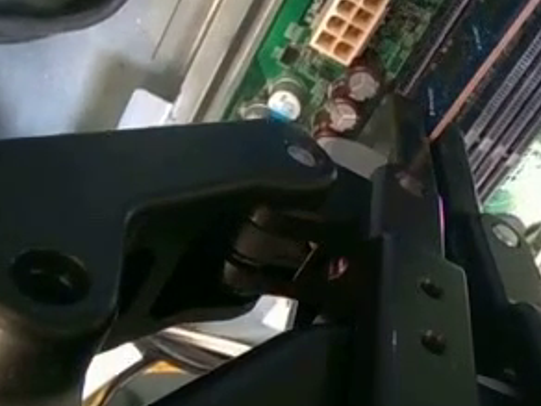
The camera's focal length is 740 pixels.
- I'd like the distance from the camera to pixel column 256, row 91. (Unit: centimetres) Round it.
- It's about 17 centimeters away.
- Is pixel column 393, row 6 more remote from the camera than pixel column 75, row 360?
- Yes.
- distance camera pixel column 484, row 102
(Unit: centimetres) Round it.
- 16 centimeters from the camera.
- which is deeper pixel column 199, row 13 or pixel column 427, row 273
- Pixel column 199, row 13 is the farther one.
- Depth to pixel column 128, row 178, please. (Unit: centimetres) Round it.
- Close to 9 centimeters.
